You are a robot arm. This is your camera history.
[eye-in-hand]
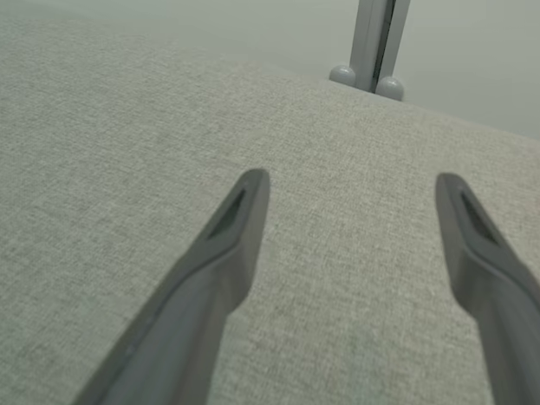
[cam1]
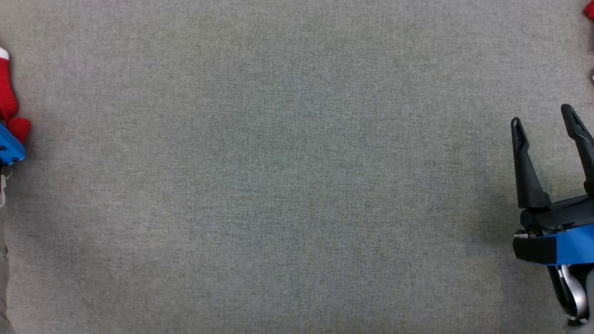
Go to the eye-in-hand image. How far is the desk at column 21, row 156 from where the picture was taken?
Approximately 0.212 m.
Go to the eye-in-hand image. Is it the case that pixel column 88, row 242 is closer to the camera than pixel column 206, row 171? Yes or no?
Yes.
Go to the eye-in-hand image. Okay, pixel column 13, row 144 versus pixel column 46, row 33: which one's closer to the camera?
Pixel column 13, row 144.
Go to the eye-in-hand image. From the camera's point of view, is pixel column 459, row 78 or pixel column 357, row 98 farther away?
Pixel column 459, row 78.
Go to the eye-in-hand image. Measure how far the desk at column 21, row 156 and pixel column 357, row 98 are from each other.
Approximately 0.194 m.
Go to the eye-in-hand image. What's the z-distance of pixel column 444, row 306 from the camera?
Approximately 0.157 m.
